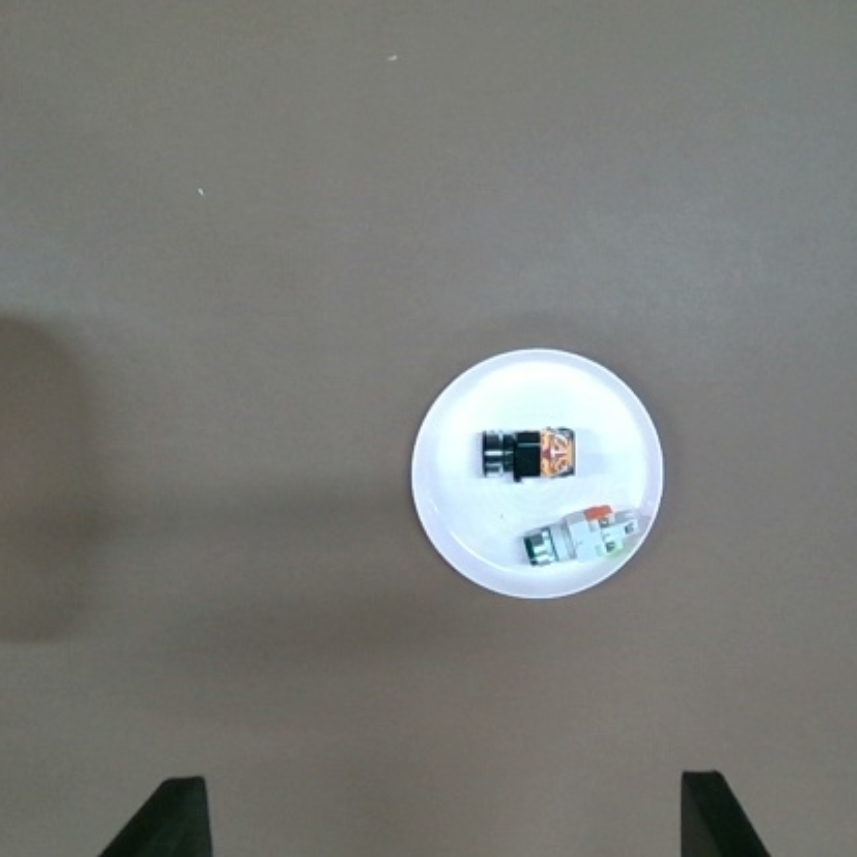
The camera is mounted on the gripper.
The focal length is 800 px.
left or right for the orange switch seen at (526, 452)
right
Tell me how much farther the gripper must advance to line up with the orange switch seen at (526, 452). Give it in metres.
~0.420 metres
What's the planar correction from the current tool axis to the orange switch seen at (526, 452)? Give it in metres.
right 0.036 metres / up 0.044 metres
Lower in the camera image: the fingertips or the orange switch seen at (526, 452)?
the fingertips
